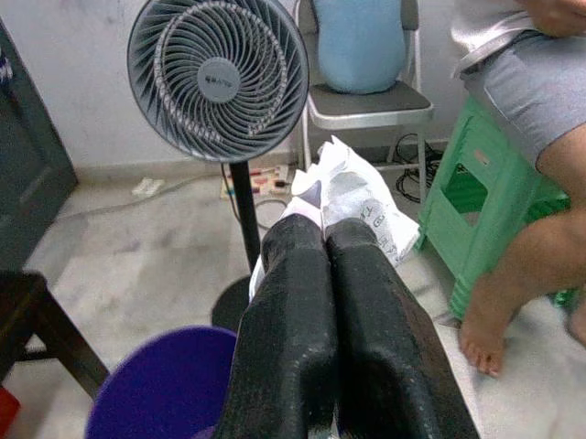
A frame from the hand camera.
Find which of the point at (541,199) and the point at (211,295) lies farther from the camera. -> The point at (211,295).
Say which is nearer to the lens: the crumpled white wrapper located at (354,188) or the point at (548,269). -> The crumpled white wrapper located at (354,188).
which one is more distant the point at (198,20) or the point at (43,338) -> The point at (43,338).
From this vantage point, how far off is the point at (118,249)? Round it. -> 48 inches.
please estimate depth for the point at (224,111)
Round it. -> 22 inches.
Not the pixel distance, the real one: how far is the point at (118,249) from the crumpled white wrapper located at (354,188)? Round it. -> 50 inches.
